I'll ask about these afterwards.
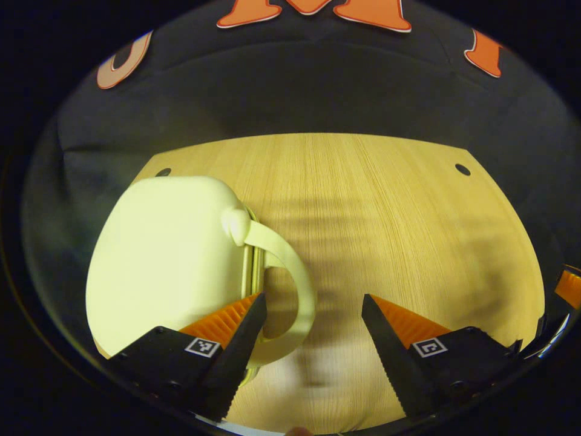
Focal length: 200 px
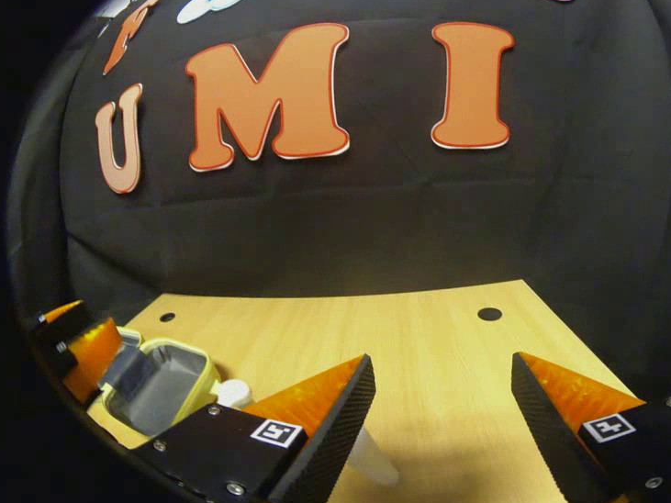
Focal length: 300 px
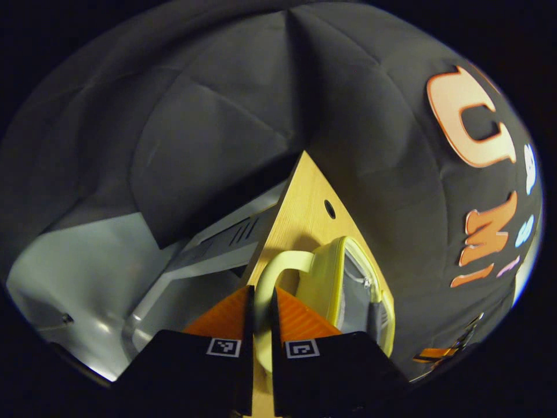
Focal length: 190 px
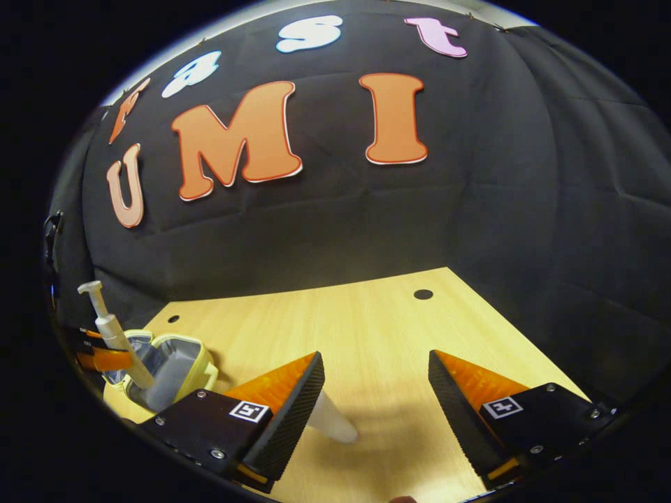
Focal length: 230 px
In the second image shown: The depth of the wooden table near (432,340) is 0.512 meters.
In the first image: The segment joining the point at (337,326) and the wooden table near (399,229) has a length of 0.170 meters.
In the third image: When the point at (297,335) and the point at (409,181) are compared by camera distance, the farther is the point at (409,181).
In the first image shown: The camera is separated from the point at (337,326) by 0.178 meters.
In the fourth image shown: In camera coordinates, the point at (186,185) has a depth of 0.492 meters.
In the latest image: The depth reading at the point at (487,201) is 0.556 meters.
